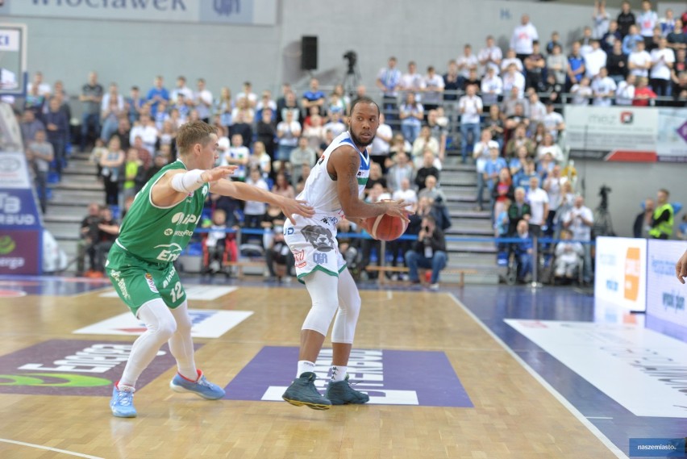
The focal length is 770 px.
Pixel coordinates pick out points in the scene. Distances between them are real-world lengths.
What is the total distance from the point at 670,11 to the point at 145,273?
21.8 meters

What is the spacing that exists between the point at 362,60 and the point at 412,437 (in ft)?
67.6

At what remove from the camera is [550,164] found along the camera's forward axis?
19172mm

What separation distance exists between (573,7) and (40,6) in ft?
55.1

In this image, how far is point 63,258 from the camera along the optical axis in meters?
17.4

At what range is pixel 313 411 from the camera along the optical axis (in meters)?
5.43

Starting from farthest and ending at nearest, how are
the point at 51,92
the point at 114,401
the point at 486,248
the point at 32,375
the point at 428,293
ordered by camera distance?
the point at 51,92, the point at 486,248, the point at 428,293, the point at 32,375, the point at 114,401

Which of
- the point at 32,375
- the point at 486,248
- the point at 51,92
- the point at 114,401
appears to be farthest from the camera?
the point at 51,92

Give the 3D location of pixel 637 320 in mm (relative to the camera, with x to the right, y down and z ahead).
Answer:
(4346, 1347, 11344)

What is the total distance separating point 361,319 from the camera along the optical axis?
34.6 feet

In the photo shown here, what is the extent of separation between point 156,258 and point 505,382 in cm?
320

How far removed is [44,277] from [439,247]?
836 centimetres

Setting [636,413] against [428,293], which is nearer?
[636,413]

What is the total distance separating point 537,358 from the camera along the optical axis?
7.88m

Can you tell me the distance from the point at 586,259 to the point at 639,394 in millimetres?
12051

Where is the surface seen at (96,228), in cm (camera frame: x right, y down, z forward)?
(-542, -2, 1683)

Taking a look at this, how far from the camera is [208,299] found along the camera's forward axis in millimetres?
12531

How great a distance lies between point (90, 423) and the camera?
16.2ft

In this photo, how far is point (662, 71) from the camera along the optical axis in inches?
854

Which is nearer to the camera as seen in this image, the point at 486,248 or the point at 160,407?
the point at 160,407

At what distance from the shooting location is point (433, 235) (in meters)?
16.1

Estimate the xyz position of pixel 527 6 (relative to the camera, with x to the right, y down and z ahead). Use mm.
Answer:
(5846, -7062, 24344)

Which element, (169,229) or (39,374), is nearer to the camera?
(169,229)
